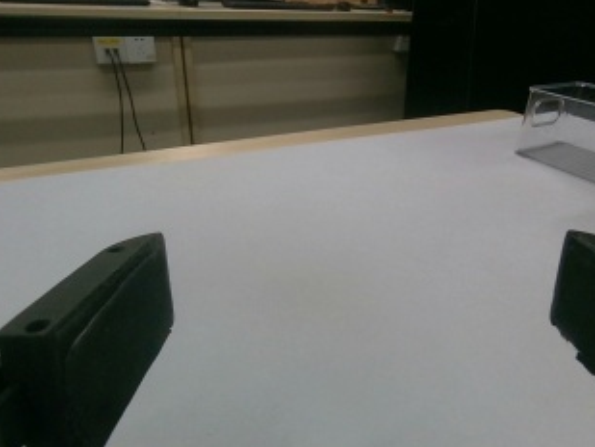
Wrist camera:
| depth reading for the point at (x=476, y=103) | 55 inches |
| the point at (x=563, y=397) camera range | 7 inches |
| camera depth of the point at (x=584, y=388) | 7 inches |
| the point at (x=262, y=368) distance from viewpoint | 8 inches |
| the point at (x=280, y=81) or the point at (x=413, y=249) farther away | the point at (x=280, y=81) |
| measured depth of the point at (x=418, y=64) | 55 inches |
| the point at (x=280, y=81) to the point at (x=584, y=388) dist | 62 inches |
